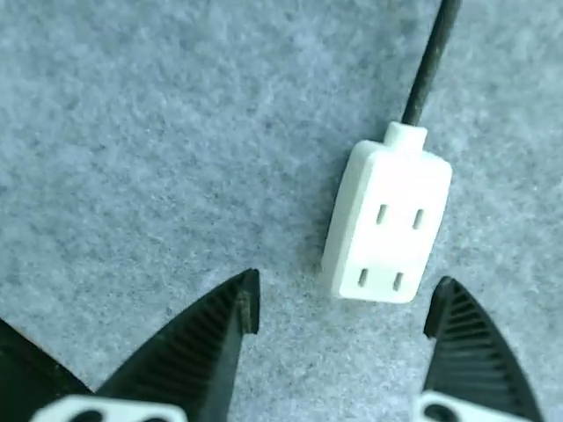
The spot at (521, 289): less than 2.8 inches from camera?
nope
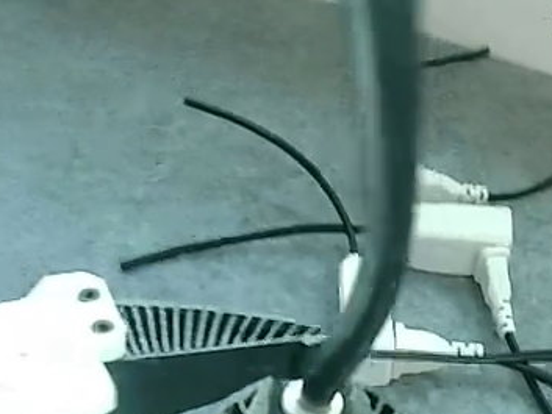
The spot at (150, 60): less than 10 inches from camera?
nope
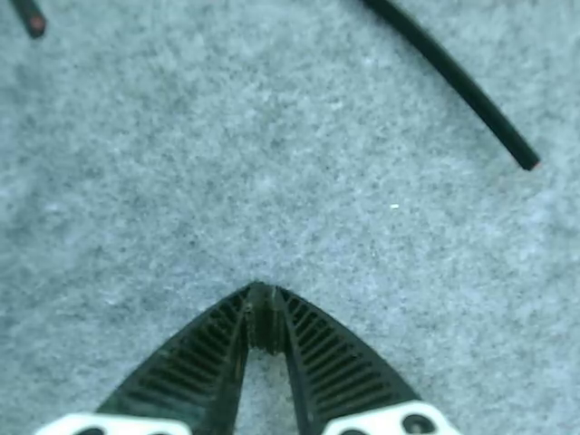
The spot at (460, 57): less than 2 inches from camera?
nope
